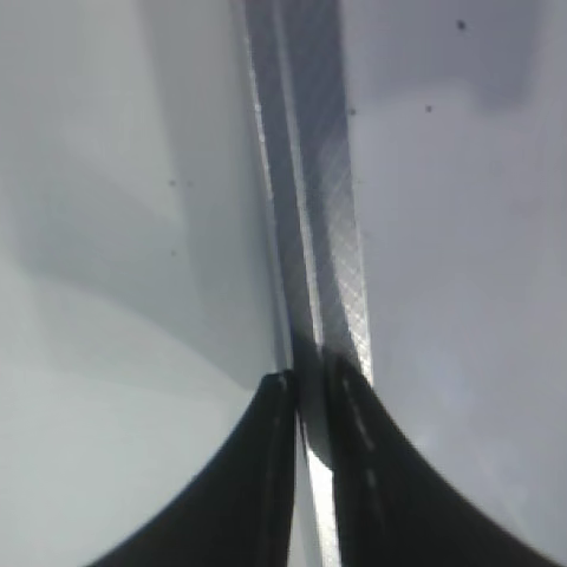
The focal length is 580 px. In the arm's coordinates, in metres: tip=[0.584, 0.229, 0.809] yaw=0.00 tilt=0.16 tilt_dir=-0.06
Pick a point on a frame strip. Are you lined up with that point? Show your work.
Frame strip: pixel (310, 177)
Going straight down, the gripper lands at: (309, 399)
Gap right in the image ≈ 0.000 m
Gap up in the image ≈ 0.048 m
Image right, in the arm's axes = (cos(yaw), sin(yaw)) = (cos(0.00), sin(0.00)) = (1.000, 0.000)
Image up, in the arm's axes = (-sin(yaw), cos(yaw)) = (0.000, 1.000)
Move = gap right * image right + gap up * image up = 0.000 * (1.000, 0.000) + 0.048 * (0.000, 1.000) = (0.000, 0.048) m
Target = tip + move = (0.584, 0.229) + (0.000, 0.048) = (0.584, 0.277) m
Length of the move = sqrt(0.000^2 + 0.048^2) = 0.048 m
Lined up (within 0.02 m)? 0.048 >= 0.02, so no
